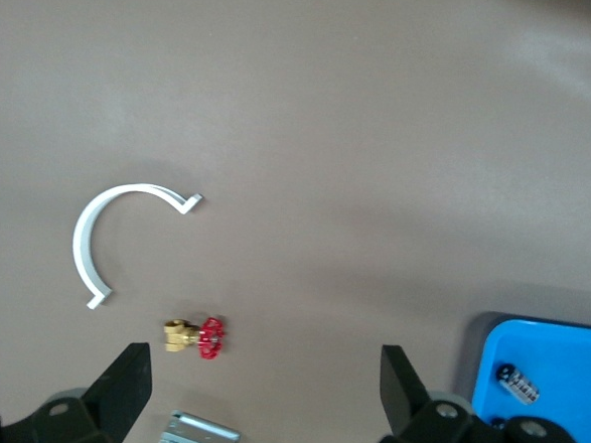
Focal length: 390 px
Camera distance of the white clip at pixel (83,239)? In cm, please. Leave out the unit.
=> 49
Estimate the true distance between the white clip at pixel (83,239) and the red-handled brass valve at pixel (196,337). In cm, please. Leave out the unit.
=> 19
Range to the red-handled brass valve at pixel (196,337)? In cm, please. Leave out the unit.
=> 50
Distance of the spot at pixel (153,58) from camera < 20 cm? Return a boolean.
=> False
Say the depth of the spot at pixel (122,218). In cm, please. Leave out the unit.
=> 50
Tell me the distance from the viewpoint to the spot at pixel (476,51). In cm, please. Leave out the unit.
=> 48
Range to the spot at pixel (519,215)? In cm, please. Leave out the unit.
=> 51
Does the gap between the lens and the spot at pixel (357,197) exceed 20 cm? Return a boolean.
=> True
